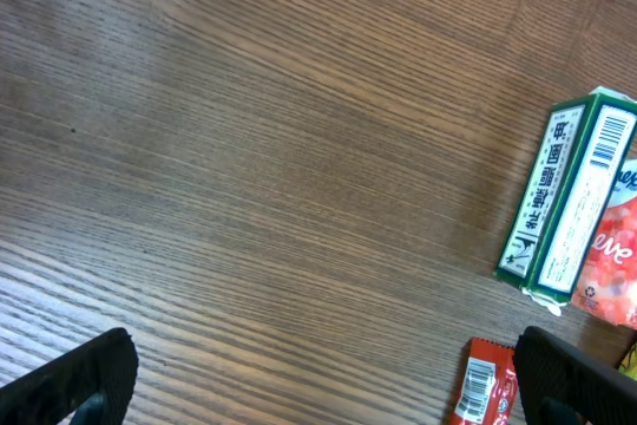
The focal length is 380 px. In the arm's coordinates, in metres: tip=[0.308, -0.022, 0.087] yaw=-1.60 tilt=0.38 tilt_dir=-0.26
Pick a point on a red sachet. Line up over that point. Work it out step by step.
Red sachet: pixel (490, 384)
Going straight down, the gripper lands at: (307, 263)
Error right in the picture: about 0.098 m
Error up in the picture: about -0.066 m
Picture right, in the arm's axes = (cos(yaw), sin(yaw)) = (cos(-1.60), sin(-1.60)) = (-0.029, -1.000)
Picture up, in the arm's axes = (-sin(yaw), cos(yaw)) = (1.000, -0.029)
Move = error right * picture right + error up * picture up = 0.098 * (-0.029, -1.000) + (-0.066) * (1.000, -0.029) = (-0.069, -0.096) m
New position = tip + move = (0.308, -0.022) + (-0.069, -0.096) = (0.239, -0.118) m
Distance to move = sqrt((-0.069)^2 + (-0.096)^2) = 0.118 m
Lined up to begin with (within 0.02 m)? 0.118 >= 0.02, so no
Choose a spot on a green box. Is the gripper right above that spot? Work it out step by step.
Green box: pixel (592, 122)
Going straight down, the gripper lands at: (307, 263)
Error right in the picture: about 0.124 m
Error up in the picture: about 0.069 m
Picture right, in the arm's axes = (cos(yaw), sin(yaw)) = (cos(-1.60), sin(-1.60)) = (-0.029, -1.000)
Picture up, in the arm's axes = (-sin(yaw), cos(yaw)) = (1.000, -0.029)
Move = error right * picture right + error up * picture up = 0.124 * (-0.029, -1.000) + 0.069 * (1.000, -0.029) = (0.065, -0.126) m
New position = tip + move = (0.308, -0.022) + (0.065, -0.126) = (0.373, -0.148) m
Distance to move = sqrt(0.065^2 + (-0.126)^2) = 0.142 m
Lined up (within 0.02 m)? 0.142 >= 0.02, so no
